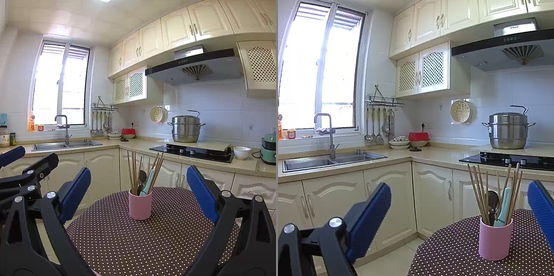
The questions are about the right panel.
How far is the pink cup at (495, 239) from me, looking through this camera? ~0.33 meters.
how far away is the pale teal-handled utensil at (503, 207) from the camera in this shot ~0.38 meters.
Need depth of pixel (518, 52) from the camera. ~0.93 meters.
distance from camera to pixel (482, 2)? ~0.94 meters.
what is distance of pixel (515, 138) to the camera ~1.00 meters.
